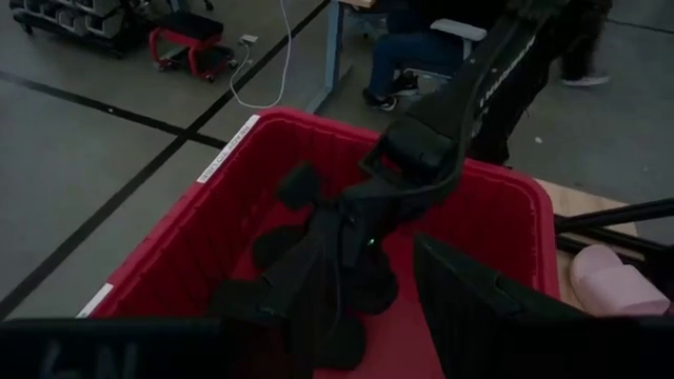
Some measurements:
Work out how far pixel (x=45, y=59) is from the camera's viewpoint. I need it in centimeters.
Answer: Estimated at 242 cm.
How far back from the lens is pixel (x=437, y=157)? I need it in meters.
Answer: 0.31 m from the camera.
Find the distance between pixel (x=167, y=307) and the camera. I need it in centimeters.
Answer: Looks like 41 cm.
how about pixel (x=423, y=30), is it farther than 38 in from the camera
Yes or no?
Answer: Yes
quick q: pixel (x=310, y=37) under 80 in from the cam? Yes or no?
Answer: No
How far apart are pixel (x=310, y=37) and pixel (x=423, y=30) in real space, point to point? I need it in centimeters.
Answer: About 149 cm, straight-line.
